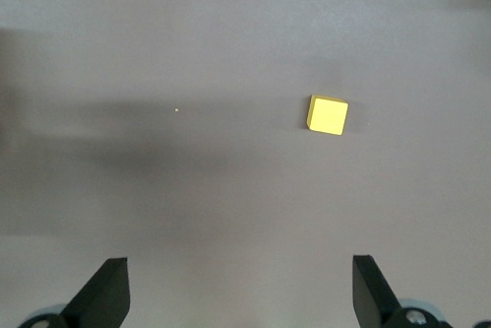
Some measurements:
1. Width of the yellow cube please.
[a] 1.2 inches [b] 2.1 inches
[b] 2.1 inches
